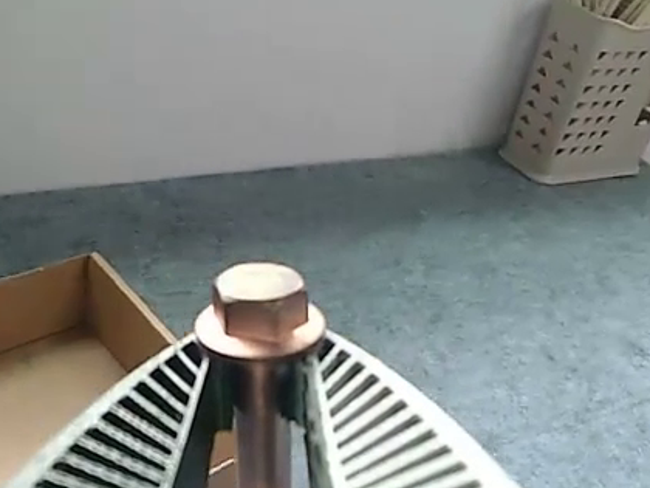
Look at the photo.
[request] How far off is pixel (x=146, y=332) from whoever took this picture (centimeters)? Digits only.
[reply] 34.6
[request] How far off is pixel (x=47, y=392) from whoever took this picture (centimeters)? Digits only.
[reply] 35.1
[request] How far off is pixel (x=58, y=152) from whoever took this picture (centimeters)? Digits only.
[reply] 48.4
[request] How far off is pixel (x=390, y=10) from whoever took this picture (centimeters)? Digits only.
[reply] 54.9
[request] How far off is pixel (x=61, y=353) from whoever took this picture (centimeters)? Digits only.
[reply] 37.4
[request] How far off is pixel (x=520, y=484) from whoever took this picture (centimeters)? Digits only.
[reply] 37.2
